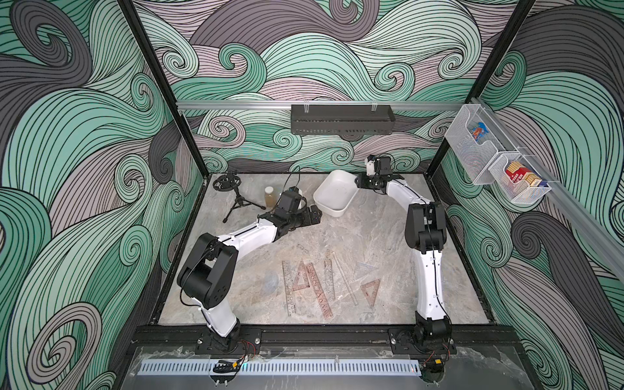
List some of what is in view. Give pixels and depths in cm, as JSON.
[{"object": "white slotted cable duct", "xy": [399, 367], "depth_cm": 71.2}, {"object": "red card boxes", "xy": [516, 171], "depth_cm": 67.8}, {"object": "black base rail", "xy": [145, 335], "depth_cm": 76.3}, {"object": "blue packet in bin", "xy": [481, 129], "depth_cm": 85.1}, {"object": "blue clear protractor", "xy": [271, 280], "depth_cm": 88.3}]
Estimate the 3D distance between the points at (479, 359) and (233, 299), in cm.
79.9
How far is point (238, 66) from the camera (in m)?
0.879
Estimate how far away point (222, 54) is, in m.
0.845
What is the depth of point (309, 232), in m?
1.014
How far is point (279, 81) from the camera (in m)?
0.925
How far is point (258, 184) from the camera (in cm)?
119.2
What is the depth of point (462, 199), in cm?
103.2
